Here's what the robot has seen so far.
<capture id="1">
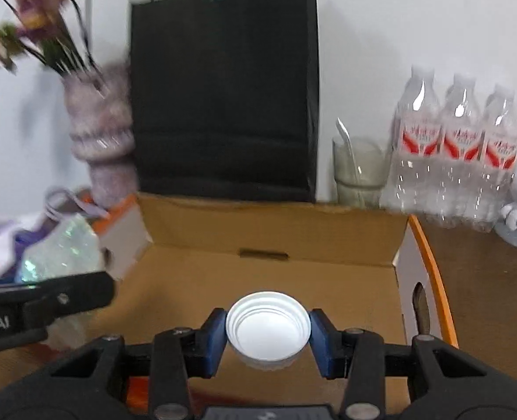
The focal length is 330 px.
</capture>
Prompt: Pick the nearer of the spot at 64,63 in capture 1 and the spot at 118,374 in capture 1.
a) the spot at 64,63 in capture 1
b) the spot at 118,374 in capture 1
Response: b

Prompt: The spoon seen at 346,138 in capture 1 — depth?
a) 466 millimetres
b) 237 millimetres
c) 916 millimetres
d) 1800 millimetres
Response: a

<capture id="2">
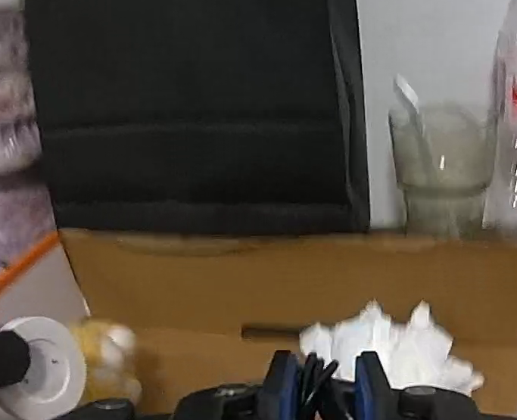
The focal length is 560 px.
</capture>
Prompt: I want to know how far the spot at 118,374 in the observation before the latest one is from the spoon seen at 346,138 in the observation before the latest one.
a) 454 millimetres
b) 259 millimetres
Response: a

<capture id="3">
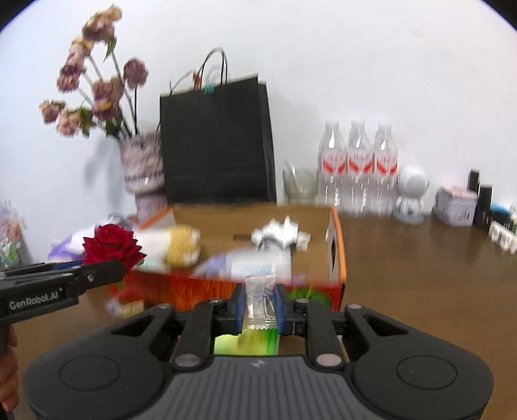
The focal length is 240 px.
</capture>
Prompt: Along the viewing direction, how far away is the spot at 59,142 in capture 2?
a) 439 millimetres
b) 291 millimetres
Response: a

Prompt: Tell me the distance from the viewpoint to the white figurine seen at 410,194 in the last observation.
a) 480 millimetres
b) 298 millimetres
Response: a

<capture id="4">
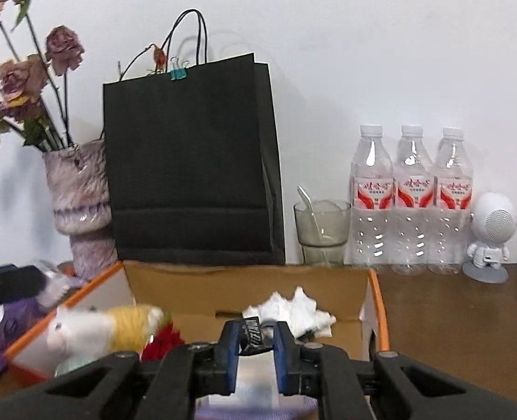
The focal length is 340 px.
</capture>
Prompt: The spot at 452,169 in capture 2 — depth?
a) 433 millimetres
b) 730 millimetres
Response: a

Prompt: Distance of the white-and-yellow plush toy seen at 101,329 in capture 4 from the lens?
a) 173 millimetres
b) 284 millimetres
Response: b

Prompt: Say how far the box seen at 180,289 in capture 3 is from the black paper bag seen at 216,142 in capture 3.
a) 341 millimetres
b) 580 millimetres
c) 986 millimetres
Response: a

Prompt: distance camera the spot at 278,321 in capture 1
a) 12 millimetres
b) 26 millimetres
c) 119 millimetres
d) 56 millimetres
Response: c

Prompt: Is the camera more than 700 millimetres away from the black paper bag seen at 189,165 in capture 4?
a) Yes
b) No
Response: b

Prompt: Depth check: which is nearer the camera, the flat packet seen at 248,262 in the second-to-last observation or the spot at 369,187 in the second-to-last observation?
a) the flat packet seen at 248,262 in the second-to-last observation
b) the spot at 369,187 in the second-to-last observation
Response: a

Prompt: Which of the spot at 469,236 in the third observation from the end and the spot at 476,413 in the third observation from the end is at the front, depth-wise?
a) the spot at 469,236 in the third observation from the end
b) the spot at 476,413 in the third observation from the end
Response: b

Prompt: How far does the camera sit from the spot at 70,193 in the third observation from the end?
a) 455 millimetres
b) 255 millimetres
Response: a

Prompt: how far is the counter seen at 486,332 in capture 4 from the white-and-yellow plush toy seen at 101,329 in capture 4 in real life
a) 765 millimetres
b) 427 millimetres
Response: b

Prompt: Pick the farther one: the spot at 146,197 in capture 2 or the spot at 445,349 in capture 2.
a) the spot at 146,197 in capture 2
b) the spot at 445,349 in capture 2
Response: a

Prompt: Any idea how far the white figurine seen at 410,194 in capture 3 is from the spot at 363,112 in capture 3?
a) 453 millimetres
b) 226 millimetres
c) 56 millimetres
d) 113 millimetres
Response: b

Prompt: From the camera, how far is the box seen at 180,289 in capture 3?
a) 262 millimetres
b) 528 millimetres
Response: a

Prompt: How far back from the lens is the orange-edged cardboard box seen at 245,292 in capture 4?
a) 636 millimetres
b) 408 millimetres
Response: b

